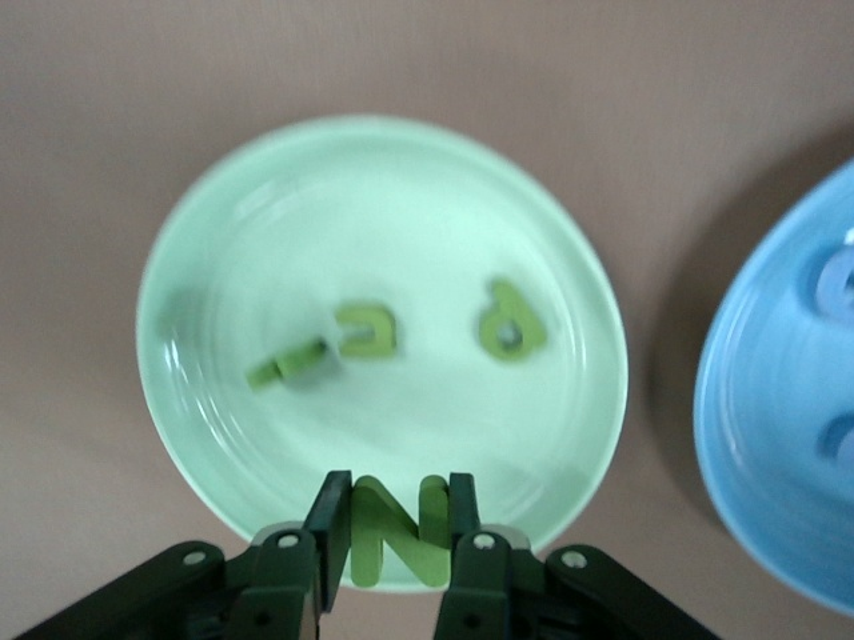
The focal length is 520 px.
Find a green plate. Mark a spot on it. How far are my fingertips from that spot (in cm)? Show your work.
Where the fingertips would meet: at (398, 521), depth ≈ 16.4 cm
Green plate: at (392, 216), depth ≈ 20.6 cm
Forward = object depth − fingertip depth = 20.6 − 16.4 = 4.2 cm
Right of the fingertips ≈ -0.5 cm
Down from the fingertips ≈ -10.6 cm
Distance = √(forward² + right² + down²) = √(4.2² + (-0.5)² + (-10.6)²) = 11.4 cm
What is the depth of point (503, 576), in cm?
10.4
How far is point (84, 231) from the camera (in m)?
0.234
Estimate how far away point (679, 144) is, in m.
0.189
